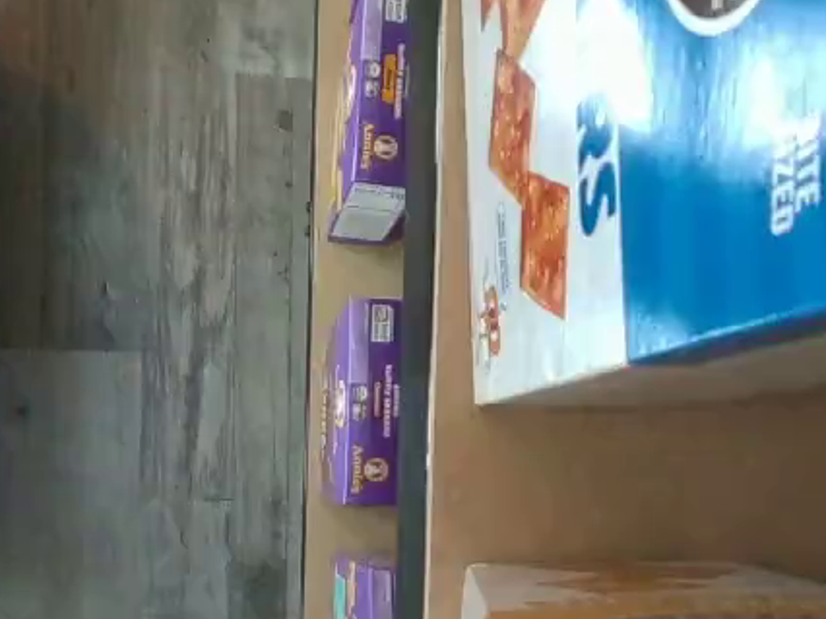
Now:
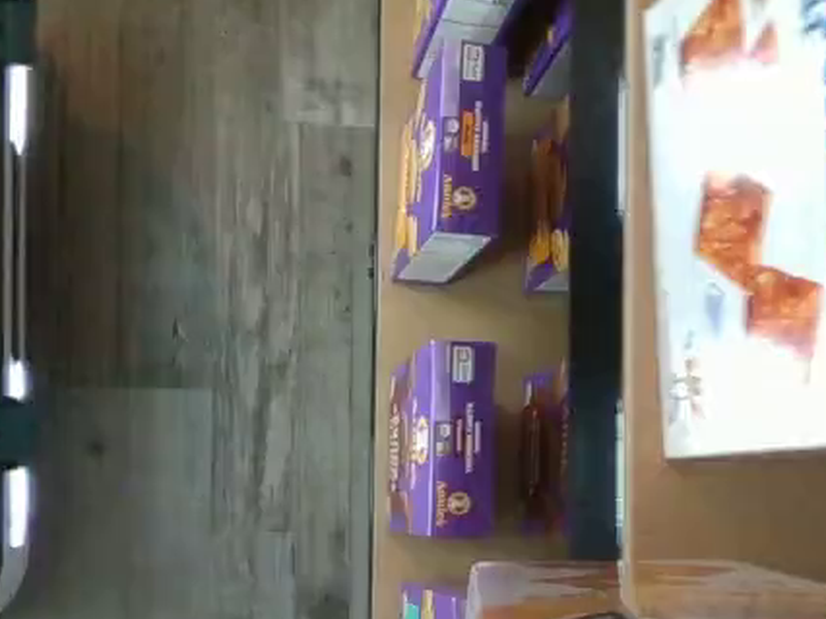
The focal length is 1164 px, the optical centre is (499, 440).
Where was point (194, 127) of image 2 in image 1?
[126, 77]
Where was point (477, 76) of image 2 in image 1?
[401, 17]
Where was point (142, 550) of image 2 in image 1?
[68, 518]
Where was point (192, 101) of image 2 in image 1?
[124, 51]
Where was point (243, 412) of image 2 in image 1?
[175, 376]
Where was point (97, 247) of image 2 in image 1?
[22, 202]
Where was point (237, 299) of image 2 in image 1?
[170, 258]
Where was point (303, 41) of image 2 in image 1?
out of view
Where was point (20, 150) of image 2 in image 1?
out of view
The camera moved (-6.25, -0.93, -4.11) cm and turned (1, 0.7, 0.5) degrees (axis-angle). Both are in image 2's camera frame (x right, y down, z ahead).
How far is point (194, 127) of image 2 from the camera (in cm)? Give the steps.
Same point in image 1: (126, 77)
Lens distortion: small
Without the rotation = (126, 77) rotated by (-1, -0.7, -0.5) degrees = (109, 101)
Parallax in x = 109 − 194 = -85 px
Pixels from centre = 109 − 499 = -390 px
Depth = (focal length × move right − pixels from centre × move ahead) ÷ parallax = (1164 × (-6.25) − (-390) × (-4.11)) ÷ (-85) = (-7275 − 1602.9) ÷ (-85) = -8877.9 ÷ (-85) = 104.4 cm
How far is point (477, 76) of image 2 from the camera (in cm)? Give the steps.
Same point in image 1: (401, 17)
Lens distortion: small
Without the rotation = (401, 17) rotated by (-1, -0.7, -0.5) degrees = (384, 40)
Parallax in x = 384 − 477 = -93 px
Pixels from centre = 384 − 499 = -115 px
Depth = (focal length × move right − pixels from centre × move ahead) ÷ parallax = (1164 × (-6.25) − (-115) × (-4.11)) ÷ (-93) = (-7275 − 472.65) ÷ (-93) = -7747.65 ÷ (-93) = 83.3 cm
